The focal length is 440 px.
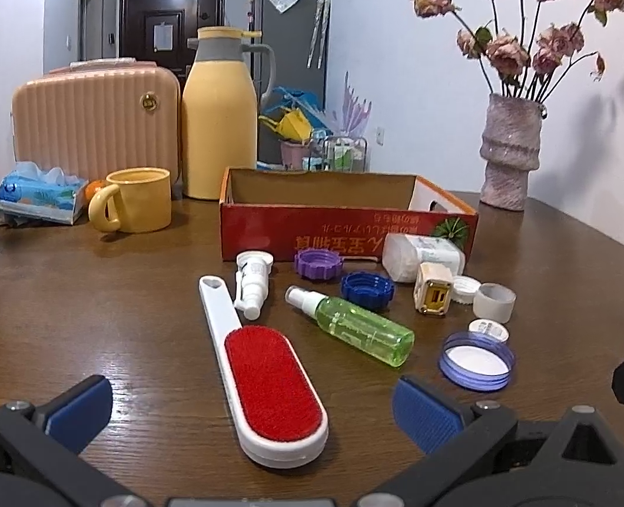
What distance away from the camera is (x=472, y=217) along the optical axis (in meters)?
0.545

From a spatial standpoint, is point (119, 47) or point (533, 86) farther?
point (119, 47)

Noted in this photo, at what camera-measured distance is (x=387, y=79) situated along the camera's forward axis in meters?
2.094

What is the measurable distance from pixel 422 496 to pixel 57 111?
787 mm

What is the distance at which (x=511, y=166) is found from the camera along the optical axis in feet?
2.804

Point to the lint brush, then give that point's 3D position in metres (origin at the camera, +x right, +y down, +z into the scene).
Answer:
(274,397), at (-0.022, 0.090, 0.265)

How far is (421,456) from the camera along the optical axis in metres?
0.261

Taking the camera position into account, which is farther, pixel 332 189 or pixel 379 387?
pixel 332 189

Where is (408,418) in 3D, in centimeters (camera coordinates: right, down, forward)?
(3.1, 5.1, 12.9)

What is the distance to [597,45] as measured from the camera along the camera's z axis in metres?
0.769

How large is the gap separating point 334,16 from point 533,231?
269.7 centimetres

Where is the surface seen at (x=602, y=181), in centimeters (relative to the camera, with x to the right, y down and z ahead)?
(66.1, -16.6, 82.6)

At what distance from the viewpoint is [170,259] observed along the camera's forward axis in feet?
1.702

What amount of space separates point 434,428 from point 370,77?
96.11 inches

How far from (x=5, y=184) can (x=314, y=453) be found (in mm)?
610

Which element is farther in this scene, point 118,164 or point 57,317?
point 118,164

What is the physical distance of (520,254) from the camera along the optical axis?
2.086 feet

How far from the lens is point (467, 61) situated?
137.5cm
